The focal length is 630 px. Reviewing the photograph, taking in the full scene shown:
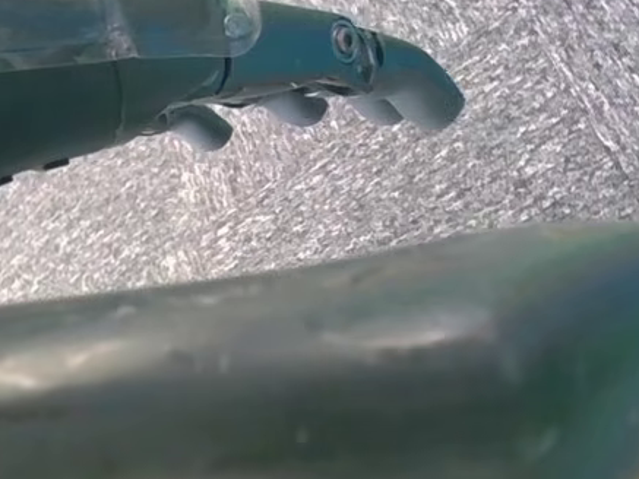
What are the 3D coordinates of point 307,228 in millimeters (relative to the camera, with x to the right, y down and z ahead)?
(-6, -5, 299)

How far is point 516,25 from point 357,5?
3.03 inches

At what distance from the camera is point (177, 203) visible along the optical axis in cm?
34.4

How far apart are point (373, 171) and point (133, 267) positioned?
0.515ft

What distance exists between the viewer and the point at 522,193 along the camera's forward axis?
0.814 ft

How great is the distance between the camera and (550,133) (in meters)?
0.244

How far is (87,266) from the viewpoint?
38.0 cm

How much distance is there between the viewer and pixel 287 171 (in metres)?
0.308

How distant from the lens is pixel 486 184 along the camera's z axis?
0.840 ft

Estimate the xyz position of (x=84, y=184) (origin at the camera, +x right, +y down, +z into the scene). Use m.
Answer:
(-0.145, -0.034, 0.386)

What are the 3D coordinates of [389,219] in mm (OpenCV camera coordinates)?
(31, -9, 278)

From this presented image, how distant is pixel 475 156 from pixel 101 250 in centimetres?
22.8

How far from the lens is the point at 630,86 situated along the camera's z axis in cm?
23.0

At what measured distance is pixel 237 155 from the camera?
0.325 m

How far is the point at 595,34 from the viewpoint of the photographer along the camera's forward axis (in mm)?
238
